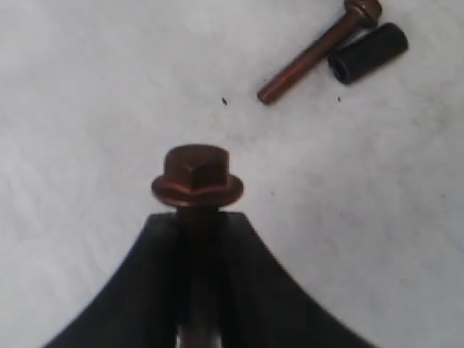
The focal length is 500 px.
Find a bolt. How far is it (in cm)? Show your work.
Position in the image: (362, 14)
Endpoints: (267, 84), (376, 0)
Size in pixels = √((376 - 267)² + (84 - 0)²) = 138 px
Physical size ≈ 7.3 cm
Distance from the camera = focal length · physical size / size in pixels = 500 · 7.3 / 138 = 26.4 cm
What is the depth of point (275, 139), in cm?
26.8
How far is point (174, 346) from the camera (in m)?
0.095
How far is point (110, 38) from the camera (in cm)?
27.7
